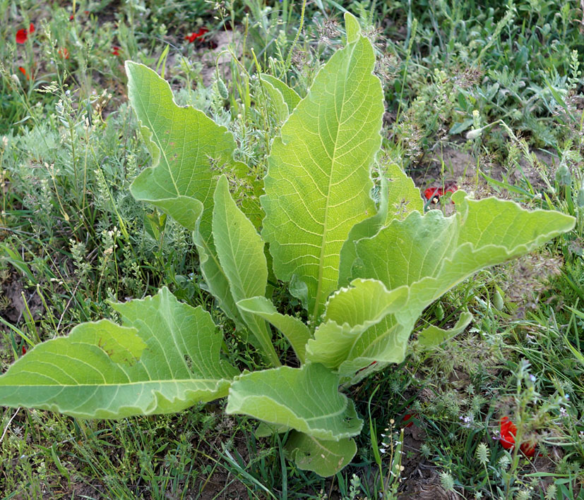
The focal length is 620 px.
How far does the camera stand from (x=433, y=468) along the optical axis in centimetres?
192

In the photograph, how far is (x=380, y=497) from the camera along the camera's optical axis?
1.84 m

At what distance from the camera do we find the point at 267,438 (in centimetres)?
197

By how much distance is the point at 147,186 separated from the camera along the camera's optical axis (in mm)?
1883

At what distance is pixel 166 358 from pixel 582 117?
1.78 metres

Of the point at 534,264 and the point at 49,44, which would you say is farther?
the point at 49,44

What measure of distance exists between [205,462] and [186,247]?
0.86 m

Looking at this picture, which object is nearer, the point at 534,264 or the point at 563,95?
the point at 534,264

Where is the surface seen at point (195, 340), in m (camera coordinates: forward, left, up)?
(1.86, 0.29, -0.27)

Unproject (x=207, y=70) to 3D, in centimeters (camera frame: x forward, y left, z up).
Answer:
(386, 52, 112)

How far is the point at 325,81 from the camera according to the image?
5.71 feet

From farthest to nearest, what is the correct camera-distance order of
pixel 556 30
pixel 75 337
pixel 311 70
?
pixel 556 30
pixel 311 70
pixel 75 337

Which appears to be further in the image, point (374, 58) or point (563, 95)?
point (563, 95)

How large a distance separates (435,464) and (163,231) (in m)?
1.22

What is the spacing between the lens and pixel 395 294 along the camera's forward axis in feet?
4.57

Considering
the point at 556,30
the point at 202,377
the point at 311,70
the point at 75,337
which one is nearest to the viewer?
the point at 75,337

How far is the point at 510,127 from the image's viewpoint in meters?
3.05

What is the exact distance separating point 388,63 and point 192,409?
153 centimetres

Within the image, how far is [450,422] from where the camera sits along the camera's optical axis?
197 centimetres

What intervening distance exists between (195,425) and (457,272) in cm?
108

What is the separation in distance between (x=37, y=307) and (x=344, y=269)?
4.70ft

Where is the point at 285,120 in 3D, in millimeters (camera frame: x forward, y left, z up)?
(1876, 19, 390)

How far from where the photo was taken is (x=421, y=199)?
2023 millimetres
